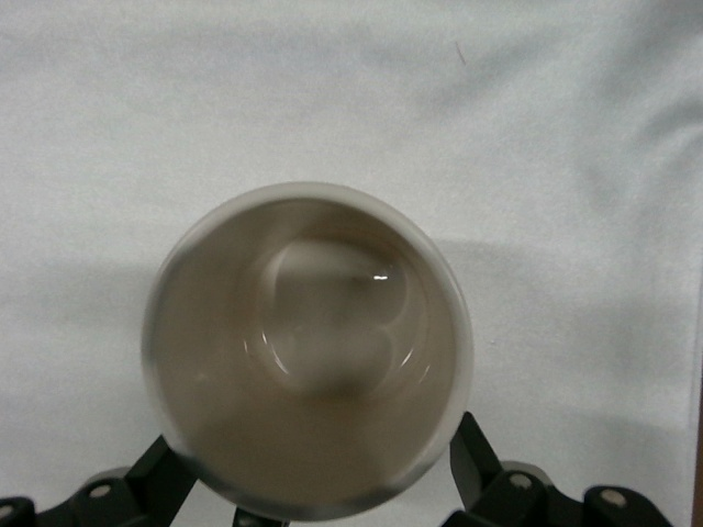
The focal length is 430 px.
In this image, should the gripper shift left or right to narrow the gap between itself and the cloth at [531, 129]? right
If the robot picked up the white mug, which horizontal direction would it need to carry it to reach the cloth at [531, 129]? right
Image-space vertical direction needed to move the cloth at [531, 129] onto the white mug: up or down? down
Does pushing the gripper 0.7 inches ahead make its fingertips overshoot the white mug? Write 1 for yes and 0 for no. 0
